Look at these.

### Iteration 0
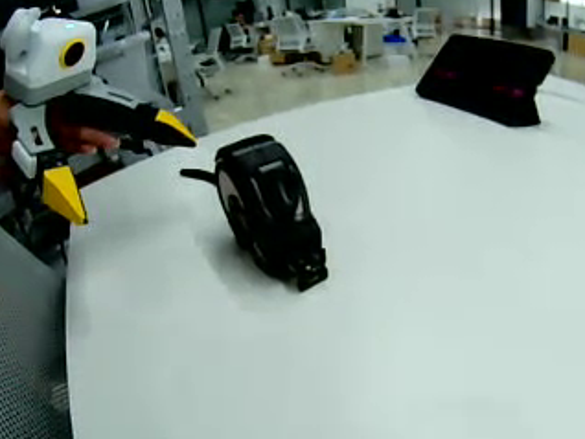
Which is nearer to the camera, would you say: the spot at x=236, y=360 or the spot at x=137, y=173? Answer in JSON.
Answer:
{"estimate": "spot at x=236, y=360"}

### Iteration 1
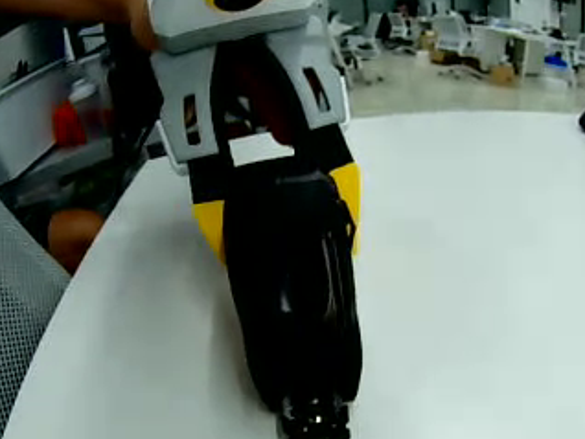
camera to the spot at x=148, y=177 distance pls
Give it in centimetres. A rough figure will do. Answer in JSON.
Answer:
{"estimate_cm": 42}
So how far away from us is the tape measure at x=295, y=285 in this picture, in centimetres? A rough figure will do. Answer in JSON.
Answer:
{"estimate_cm": 13}
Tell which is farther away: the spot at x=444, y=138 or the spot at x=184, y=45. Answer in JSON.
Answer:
{"estimate": "spot at x=444, y=138"}
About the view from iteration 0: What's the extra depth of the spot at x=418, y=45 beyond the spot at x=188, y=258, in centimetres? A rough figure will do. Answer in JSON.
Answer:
{"estimate_cm": 425}
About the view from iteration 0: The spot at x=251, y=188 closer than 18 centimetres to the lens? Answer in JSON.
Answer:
{"estimate": false}

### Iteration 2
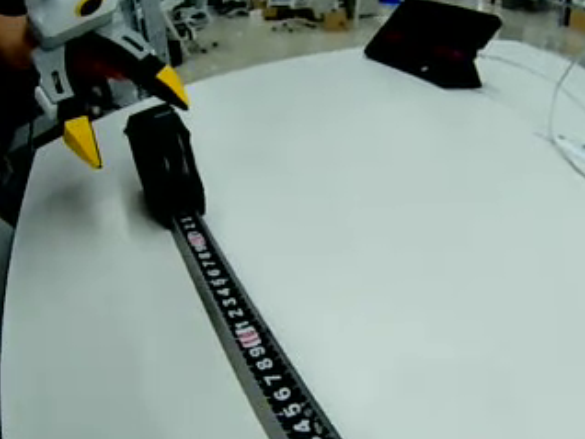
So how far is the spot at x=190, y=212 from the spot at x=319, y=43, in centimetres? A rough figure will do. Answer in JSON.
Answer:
{"estimate_cm": 351}

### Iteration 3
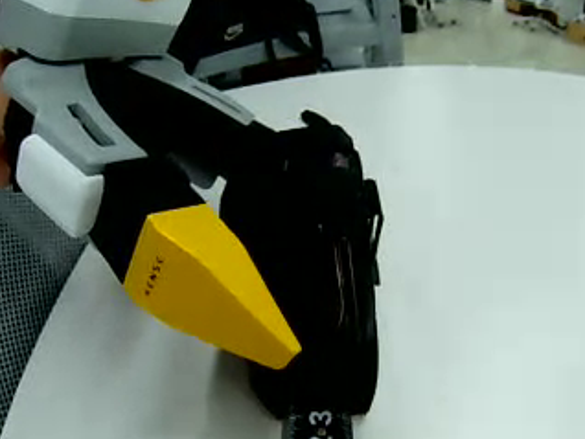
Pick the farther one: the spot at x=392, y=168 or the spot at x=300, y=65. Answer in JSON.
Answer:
{"estimate": "spot at x=300, y=65"}
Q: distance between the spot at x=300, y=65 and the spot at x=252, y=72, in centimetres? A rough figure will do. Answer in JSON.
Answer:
{"estimate_cm": 12}
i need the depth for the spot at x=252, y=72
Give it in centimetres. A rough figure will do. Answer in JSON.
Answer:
{"estimate_cm": 92}
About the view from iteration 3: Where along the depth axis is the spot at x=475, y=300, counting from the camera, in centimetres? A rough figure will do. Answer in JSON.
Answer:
{"estimate_cm": 16}
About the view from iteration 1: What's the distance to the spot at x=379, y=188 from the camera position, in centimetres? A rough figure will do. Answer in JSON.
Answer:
{"estimate_cm": 31}
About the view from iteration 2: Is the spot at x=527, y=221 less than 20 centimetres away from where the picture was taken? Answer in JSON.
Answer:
{"estimate": false}
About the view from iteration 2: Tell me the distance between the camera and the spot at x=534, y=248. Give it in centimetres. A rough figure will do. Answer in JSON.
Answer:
{"estimate_cm": 25}
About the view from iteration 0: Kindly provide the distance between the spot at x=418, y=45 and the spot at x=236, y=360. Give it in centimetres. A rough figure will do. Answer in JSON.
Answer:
{"estimate_cm": 523}
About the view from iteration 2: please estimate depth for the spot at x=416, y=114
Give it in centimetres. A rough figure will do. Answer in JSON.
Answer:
{"estimate_cm": 44}
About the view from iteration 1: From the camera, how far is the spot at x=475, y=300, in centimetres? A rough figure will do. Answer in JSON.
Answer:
{"estimate_cm": 18}
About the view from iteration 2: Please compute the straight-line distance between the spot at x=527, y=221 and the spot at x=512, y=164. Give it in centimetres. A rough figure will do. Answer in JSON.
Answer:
{"estimate_cm": 10}
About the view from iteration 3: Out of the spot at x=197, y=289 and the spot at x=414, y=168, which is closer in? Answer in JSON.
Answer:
{"estimate": "spot at x=197, y=289"}
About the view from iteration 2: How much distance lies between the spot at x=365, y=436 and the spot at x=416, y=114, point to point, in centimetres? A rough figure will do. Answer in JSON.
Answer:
{"estimate_cm": 38}
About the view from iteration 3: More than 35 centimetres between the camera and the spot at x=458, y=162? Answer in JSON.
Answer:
{"estimate": false}
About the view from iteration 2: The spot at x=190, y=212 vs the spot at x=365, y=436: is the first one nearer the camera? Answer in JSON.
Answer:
{"estimate": false}
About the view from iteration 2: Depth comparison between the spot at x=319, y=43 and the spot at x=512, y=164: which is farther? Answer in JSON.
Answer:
{"estimate": "spot at x=319, y=43"}
